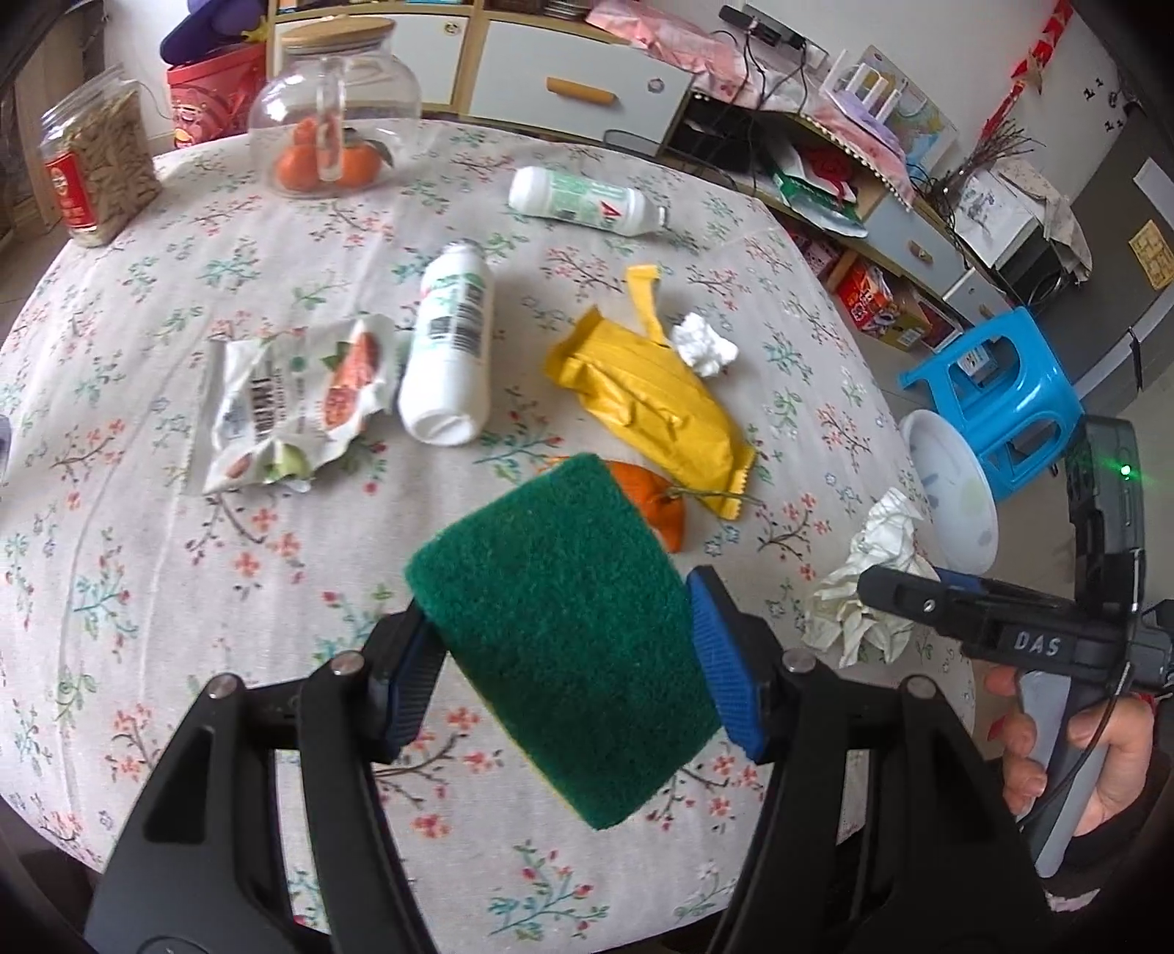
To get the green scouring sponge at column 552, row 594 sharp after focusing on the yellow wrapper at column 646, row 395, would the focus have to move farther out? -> No
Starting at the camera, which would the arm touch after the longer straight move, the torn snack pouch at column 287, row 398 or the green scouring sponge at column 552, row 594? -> The torn snack pouch
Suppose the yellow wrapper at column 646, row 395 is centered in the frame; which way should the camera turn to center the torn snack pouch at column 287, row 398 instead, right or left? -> Left
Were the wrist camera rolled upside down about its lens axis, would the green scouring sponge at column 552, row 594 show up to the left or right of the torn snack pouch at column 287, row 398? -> Left
